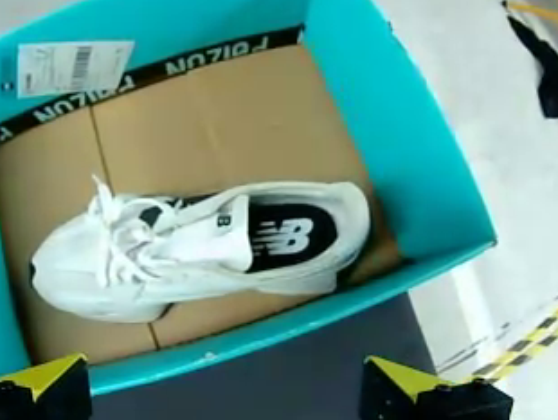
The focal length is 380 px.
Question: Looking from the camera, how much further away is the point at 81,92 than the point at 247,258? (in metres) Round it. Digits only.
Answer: 0.10

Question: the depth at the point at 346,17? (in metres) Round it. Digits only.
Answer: 0.31

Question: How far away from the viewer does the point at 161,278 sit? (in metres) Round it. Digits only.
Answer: 0.26

